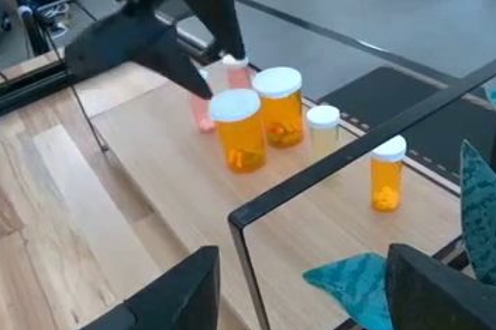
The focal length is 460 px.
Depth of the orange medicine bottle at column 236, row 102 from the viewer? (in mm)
Depth: 395 millimeters.
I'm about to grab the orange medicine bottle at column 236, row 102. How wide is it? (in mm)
39 millimeters, roughly.
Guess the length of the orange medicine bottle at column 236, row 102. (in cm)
7.7 centimeters, roughly.
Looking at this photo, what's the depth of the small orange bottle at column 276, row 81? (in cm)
Estimated at 41.4 centimeters.
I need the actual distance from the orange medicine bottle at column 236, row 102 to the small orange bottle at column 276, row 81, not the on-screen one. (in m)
Roughly 0.046 meters in a straight line.
